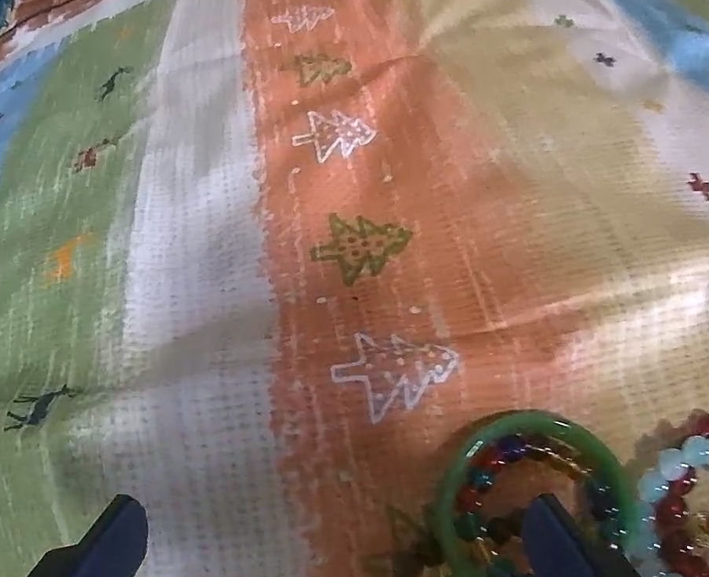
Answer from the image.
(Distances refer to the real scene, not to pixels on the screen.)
- spatial distance the spot at (350, 119) to the spot at (306, 344): 5.2 inches
- the spot at (161, 193) / the spot at (325, 23) distance: 6.9 inches
- the spot at (420, 112) to the spot at (437, 440) dist: 6.7 inches
- camera proximity the spot at (350, 119) vs the spot at (437, 440): the spot at (437, 440)
- nearer to lens (the spot at (306, 344) / the spot at (420, 112)): the spot at (306, 344)
- camera-to-spot at (330, 574) distance: 5.3 inches
- the spot at (325, 23) observed depth: 11.9 inches
